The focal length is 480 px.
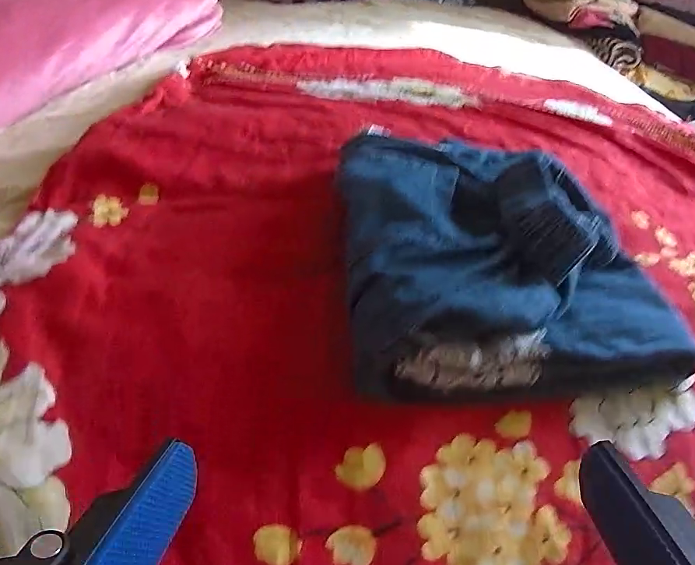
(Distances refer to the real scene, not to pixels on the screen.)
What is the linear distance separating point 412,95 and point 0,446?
49.9 cm

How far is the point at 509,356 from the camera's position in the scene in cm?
19.1

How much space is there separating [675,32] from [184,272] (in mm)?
1943

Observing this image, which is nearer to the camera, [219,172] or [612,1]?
[219,172]

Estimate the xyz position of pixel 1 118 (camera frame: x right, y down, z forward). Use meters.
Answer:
(-0.436, -0.211, 0.458)

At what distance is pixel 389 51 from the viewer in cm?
67.1

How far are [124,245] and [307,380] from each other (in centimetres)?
14.5

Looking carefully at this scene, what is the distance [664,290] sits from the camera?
0.266m

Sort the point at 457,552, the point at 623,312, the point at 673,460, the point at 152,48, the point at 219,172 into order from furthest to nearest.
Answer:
the point at 152,48 → the point at 219,172 → the point at 623,312 → the point at 673,460 → the point at 457,552

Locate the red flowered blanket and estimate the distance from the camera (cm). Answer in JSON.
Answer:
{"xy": [268, 299], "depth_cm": 24.0}

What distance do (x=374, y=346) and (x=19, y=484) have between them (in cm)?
15.6

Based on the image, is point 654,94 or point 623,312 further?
point 654,94

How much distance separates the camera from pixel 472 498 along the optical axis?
0.552 ft

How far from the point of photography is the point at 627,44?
1.348 m

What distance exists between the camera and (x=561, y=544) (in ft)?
0.508

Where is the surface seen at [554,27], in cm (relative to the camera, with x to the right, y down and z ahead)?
(77.2, -100.2, 153.6)

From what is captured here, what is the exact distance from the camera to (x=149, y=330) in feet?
0.700

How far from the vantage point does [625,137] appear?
496mm
